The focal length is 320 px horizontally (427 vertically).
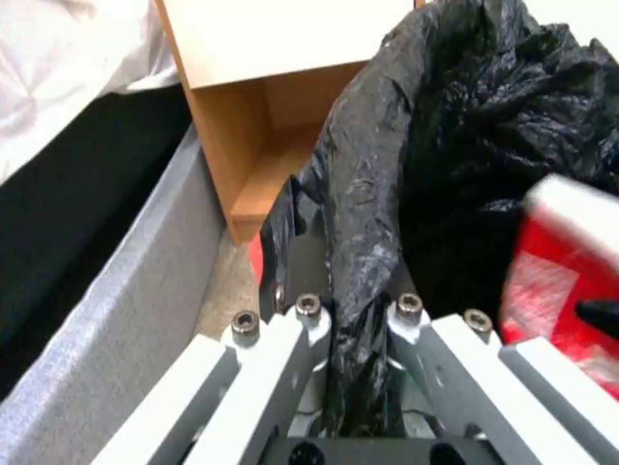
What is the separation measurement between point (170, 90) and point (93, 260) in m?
0.295

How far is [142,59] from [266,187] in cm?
29.4

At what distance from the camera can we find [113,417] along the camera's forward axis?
0.397 metres

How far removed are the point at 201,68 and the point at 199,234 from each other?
225 mm

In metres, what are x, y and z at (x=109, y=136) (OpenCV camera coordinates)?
(-0.292, -0.105, 0.456)

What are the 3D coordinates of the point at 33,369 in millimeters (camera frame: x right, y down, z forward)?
(-302, 113, 341)

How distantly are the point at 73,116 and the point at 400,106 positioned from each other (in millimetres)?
399

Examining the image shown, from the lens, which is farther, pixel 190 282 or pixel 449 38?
pixel 190 282

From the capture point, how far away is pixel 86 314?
38.5 centimetres

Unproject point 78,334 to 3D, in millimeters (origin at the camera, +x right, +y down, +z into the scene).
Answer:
(-273, 91, 369)

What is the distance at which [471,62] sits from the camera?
16.9 centimetres

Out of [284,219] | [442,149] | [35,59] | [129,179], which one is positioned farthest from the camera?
[129,179]

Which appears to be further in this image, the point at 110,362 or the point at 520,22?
the point at 110,362

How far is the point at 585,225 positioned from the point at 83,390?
0.461 meters

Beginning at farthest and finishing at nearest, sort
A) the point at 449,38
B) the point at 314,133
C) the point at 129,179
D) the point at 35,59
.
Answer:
the point at 314,133
the point at 129,179
the point at 35,59
the point at 449,38

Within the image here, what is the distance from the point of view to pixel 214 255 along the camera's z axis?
65.3 cm

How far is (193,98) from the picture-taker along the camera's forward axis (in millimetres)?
537

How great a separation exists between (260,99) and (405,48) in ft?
2.315

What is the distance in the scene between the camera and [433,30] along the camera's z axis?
152mm

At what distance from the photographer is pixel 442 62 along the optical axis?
0.539ft

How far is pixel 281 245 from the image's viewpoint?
13.8 cm

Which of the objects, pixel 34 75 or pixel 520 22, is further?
pixel 34 75

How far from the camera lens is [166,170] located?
1.870ft
